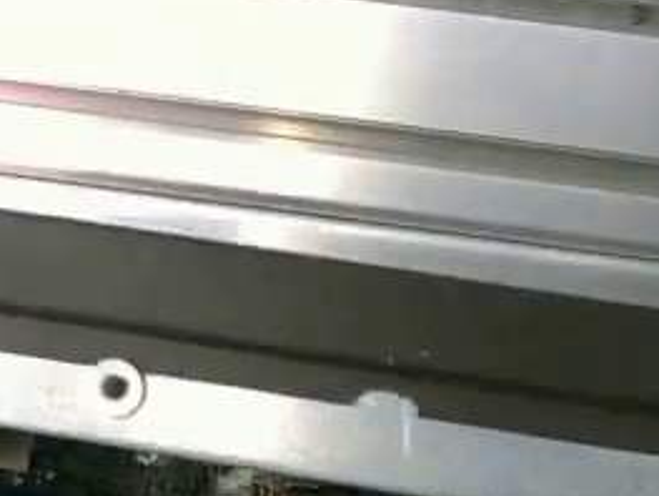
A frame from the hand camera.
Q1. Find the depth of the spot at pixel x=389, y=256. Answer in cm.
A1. 26.3 cm.

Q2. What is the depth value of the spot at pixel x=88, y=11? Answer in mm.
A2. 268 mm.

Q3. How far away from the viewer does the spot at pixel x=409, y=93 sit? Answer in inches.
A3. 10.3 in.

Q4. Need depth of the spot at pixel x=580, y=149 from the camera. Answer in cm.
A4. 25.3 cm.

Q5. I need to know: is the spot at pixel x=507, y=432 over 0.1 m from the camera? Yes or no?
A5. No.

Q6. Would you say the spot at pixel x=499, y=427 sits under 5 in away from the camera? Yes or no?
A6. Yes.

